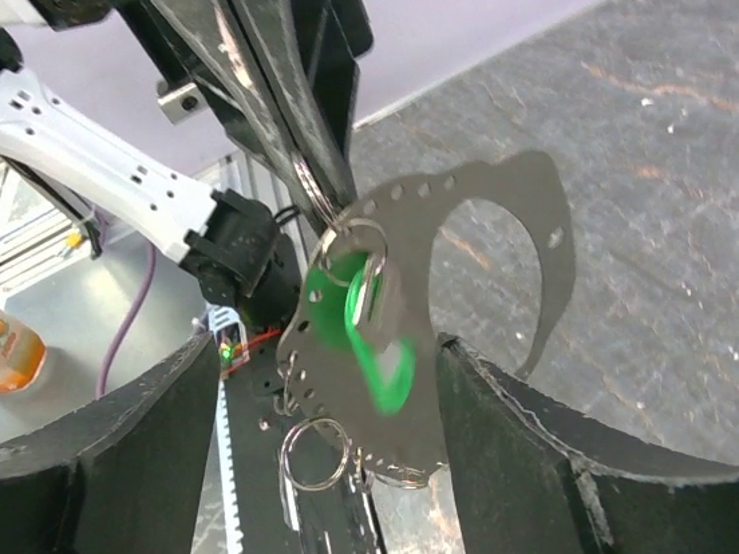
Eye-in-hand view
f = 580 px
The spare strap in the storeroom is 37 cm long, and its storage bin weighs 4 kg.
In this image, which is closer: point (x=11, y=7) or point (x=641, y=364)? Point (x=11, y=7)
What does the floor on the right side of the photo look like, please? Grey and marbled, with rusty-brown veins
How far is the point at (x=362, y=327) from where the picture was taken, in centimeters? About 15.5 cm
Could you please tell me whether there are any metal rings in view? Yes, there are.
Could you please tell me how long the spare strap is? 37 cm
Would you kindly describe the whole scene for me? A flat grey metal plate with cut-out holes hangs among several metal rings, with a blurry green item in front of it, near dark gripper parts. A white and black robot arm is on the left, along with a purple cable and a container with orange contents. Behind them are a pale lilac wall and a grey marbled floor.
